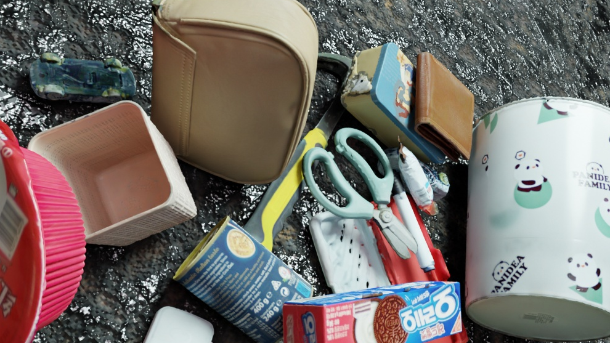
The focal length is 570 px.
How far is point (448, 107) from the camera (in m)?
0.708
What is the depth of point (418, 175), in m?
0.678
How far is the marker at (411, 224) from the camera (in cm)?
67.2
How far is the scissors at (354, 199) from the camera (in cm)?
64.1
